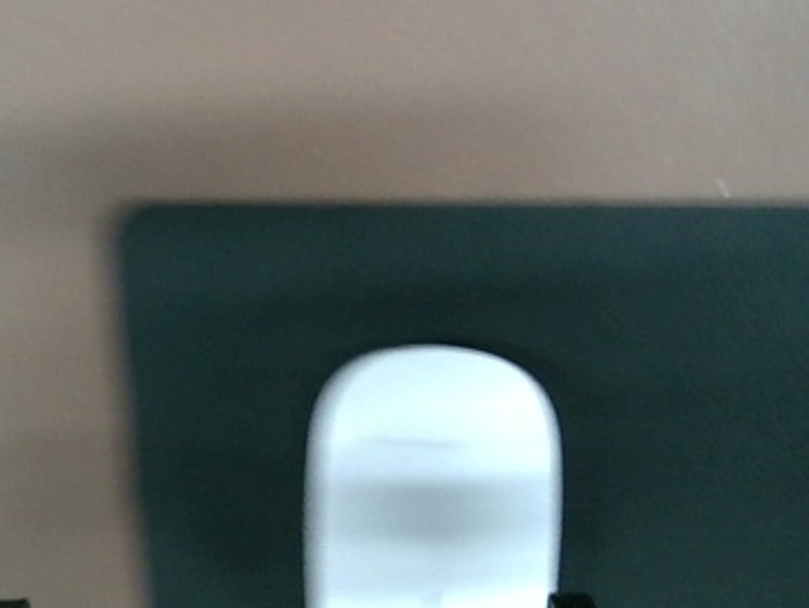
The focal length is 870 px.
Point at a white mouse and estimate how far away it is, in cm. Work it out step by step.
Position in the image: (434, 441)
Edge pixels: (305, 543), (557, 543)
Apparent size = 557 - 305 = 252 px
Real size ≈ 6.1 cm
Distance = focal length * real size / apparent size = 870 * 6.1 / 252 = 21.1 cm
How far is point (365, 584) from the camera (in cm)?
21.2
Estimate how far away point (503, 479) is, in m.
0.203
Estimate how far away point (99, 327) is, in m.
0.225
